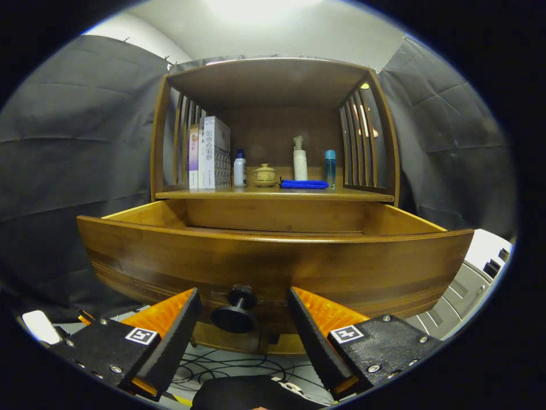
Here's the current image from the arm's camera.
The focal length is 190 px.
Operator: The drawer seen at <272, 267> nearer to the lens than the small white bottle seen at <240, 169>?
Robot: Yep
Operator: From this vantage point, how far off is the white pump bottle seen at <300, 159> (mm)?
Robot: 598
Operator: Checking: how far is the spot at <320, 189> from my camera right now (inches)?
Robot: 19.6
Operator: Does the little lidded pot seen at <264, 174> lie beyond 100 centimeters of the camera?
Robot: Nope
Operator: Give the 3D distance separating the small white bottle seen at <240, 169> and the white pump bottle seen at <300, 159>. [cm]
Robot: 20.0
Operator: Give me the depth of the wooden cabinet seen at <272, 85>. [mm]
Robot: 468
